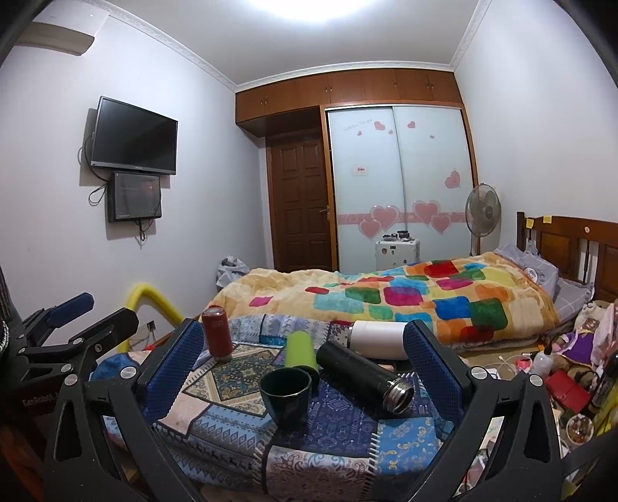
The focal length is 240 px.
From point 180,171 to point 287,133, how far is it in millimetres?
1793

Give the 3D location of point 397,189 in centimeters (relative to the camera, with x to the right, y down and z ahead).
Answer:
(92.2, -64.2, 213.0)

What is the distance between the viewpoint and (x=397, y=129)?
2.009 m

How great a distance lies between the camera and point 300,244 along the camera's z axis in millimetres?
3118

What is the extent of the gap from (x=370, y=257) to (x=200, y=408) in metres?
2.171

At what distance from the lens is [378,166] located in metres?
2.146

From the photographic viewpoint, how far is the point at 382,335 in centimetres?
45.1

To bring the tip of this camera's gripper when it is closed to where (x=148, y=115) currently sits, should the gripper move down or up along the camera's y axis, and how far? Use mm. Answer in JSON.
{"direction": "up", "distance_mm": 970}

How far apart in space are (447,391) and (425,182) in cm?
239.0

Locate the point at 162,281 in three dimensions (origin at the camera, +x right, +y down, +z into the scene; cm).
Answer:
(-97.5, 17.7, 145.9)

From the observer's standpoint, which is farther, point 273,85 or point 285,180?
point 285,180

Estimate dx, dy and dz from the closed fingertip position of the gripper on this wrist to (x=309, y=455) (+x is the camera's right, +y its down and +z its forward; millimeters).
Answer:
(8, 231, 107)

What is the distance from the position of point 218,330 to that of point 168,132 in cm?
156.5

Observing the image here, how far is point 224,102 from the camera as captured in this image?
2147 mm

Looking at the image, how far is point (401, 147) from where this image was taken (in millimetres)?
2035

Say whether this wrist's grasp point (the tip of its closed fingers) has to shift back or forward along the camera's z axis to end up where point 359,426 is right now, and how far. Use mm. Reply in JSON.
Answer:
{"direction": "forward", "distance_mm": 159}

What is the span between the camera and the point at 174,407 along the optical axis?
0.323 meters

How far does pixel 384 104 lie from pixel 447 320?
2189 mm

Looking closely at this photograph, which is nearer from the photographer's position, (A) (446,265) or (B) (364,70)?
(A) (446,265)

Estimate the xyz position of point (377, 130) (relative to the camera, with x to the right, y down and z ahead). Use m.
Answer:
(0.755, -1.256, 2.078)

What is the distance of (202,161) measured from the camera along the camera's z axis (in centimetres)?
190.0

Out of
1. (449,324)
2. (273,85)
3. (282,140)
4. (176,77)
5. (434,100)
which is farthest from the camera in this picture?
(282,140)

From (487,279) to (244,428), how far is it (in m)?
1.097

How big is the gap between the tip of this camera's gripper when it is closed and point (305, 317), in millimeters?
669

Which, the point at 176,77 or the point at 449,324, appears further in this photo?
the point at 176,77

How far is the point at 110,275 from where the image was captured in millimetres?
1037

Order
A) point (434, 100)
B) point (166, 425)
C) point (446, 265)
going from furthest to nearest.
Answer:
point (434, 100) → point (446, 265) → point (166, 425)
